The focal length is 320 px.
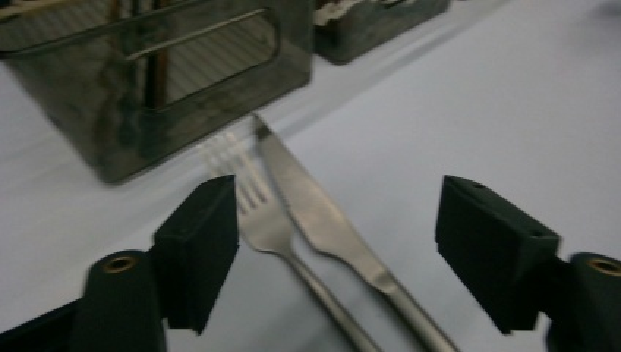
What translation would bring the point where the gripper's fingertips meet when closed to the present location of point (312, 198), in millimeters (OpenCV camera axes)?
(-9, 5, 54)

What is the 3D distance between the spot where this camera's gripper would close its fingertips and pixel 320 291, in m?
0.047

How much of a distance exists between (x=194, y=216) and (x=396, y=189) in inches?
4.89

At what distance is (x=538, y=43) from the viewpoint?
266 mm

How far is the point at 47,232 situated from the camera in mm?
156

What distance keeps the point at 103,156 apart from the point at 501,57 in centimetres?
28.5

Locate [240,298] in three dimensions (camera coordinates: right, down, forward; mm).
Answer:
(-30, 53, 138)

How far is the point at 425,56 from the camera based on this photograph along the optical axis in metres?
0.252

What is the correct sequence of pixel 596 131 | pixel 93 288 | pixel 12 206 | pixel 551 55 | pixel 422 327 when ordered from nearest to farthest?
pixel 93 288 → pixel 422 327 → pixel 12 206 → pixel 596 131 → pixel 551 55

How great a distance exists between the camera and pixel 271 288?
0.460 ft

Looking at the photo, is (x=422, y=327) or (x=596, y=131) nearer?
(x=422, y=327)

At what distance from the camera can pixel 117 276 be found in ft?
0.202

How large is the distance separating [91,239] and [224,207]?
110mm

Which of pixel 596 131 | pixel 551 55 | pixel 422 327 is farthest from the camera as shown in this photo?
pixel 551 55

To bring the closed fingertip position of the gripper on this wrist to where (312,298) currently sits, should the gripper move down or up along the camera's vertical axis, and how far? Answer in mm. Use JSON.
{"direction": "down", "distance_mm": 45}

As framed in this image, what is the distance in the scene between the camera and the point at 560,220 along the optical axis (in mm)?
164

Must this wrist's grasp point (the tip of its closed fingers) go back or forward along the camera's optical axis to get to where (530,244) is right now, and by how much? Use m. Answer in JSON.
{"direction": "back", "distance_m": 0.049}

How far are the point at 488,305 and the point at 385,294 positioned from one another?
0.210 ft

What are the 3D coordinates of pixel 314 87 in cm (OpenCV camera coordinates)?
(0.2, -6.3, 22.7)

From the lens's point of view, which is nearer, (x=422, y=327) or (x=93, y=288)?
(x=93, y=288)

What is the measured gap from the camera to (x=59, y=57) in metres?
0.119

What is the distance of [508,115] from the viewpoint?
0.212 m

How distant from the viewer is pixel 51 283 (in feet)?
0.461

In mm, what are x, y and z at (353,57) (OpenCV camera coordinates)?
(33, -90, 244)

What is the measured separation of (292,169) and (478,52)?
19.3 cm

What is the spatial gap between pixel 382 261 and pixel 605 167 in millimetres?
151

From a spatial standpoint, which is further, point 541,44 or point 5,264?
point 541,44
